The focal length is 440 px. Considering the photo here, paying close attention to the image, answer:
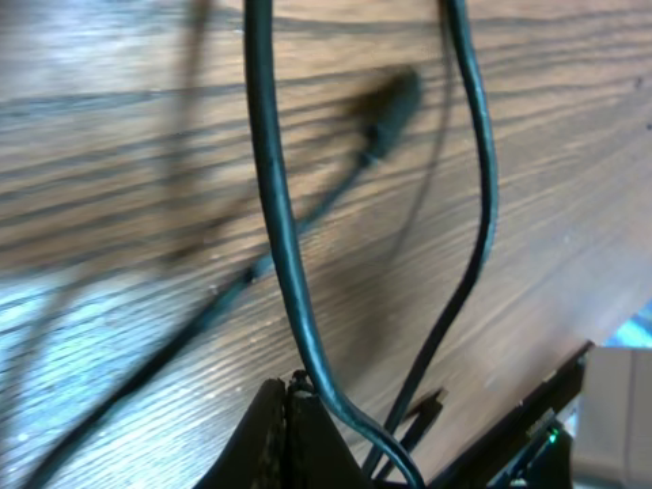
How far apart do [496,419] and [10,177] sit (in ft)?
1.429

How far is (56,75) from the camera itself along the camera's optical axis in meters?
0.066

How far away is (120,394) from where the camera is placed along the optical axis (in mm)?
107

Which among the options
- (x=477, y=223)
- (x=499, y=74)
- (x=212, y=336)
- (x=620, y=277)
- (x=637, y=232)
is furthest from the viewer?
(x=620, y=277)

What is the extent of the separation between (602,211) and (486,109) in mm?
197

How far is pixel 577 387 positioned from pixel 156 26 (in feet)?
1.733

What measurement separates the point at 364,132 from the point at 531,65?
0.076m

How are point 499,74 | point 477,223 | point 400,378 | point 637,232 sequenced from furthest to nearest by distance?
point 637,232 → point 400,378 → point 477,223 → point 499,74

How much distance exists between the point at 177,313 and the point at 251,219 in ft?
0.097

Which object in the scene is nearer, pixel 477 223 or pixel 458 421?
pixel 477 223

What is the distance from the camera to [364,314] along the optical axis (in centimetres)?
16.4

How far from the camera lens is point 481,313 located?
24.5cm

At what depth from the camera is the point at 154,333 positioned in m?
0.105

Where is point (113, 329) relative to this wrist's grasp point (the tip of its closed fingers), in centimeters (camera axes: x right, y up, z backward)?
(-4.0, 1.5, -0.1)

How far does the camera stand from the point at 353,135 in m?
0.115

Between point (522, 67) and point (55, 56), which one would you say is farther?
point (522, 67)

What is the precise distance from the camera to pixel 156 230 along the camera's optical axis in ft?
0.299

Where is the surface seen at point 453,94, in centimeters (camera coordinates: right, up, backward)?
(3.7, 4.4, -13.3)

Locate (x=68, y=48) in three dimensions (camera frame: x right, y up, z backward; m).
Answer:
(-0.040, 0.031, -0.065)

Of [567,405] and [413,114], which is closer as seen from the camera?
[413,114]

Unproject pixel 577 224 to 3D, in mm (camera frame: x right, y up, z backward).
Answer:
(149, 12, -274)

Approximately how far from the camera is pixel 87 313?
3.54 inches

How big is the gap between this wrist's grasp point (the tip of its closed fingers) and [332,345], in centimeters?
6.7

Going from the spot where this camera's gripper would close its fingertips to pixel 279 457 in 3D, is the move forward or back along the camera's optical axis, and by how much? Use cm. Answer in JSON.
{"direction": "back", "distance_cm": 2.6}

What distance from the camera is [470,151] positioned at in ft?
0.511

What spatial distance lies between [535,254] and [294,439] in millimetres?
223

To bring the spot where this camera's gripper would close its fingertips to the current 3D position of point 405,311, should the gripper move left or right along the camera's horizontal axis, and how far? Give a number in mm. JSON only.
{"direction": "right", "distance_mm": 41}
